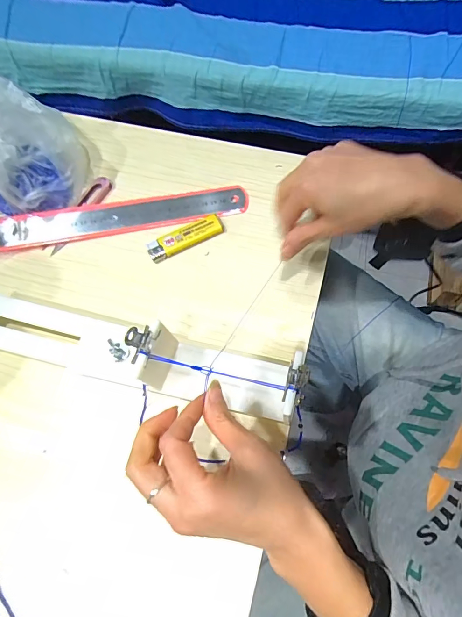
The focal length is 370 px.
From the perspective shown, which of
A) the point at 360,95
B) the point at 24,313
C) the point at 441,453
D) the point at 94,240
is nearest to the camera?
the point at 441,453

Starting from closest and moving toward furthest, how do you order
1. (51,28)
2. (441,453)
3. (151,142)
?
(441,453) → (151,142) → (51,28)

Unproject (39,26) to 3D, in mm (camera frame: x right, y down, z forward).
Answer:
(-294, -444, 643)

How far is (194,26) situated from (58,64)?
22.4 cm

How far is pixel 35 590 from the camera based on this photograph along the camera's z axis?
31.0 cm

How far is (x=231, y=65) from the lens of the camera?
566mm

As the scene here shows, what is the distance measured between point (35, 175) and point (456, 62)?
571mm

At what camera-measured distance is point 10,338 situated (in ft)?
1.202

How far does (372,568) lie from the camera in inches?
10.23

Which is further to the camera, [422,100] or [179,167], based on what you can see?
[422,100]

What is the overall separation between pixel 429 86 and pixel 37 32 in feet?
2.004

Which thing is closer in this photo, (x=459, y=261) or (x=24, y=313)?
(x=459, y=261)

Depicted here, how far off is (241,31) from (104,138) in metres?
0.289

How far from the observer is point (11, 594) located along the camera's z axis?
31.2cm

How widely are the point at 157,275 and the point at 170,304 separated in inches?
1.41

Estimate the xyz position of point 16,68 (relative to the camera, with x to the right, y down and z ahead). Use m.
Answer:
(-0.335, -0.384, 0.659)

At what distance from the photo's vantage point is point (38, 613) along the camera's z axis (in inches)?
11.95

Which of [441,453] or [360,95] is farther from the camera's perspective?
[360,95]

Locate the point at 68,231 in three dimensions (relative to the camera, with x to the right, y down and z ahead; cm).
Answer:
(-16.8, -8.2, 43.1)

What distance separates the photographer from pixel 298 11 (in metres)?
0.570

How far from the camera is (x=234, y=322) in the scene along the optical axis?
1.206 ft

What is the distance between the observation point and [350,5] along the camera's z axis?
22.51 inches

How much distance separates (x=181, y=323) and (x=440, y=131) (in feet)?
1.621
